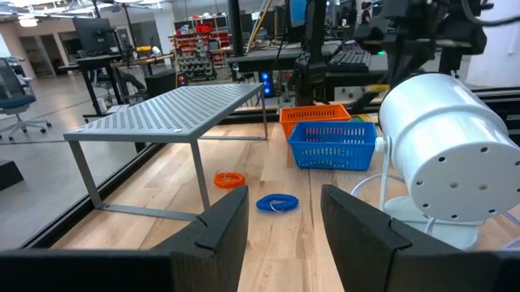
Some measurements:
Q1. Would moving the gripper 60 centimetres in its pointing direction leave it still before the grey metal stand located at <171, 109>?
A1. no

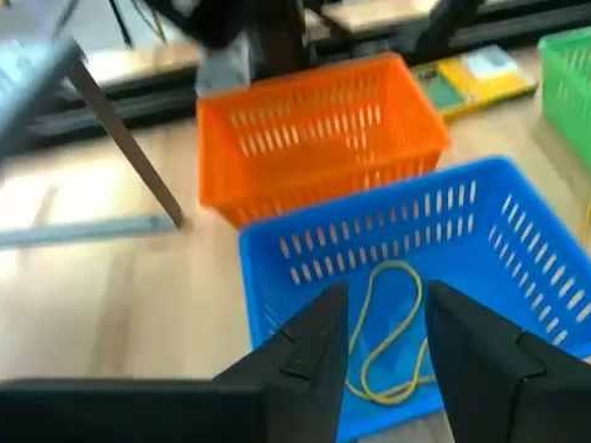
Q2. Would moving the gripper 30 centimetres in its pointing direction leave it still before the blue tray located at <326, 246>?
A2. no

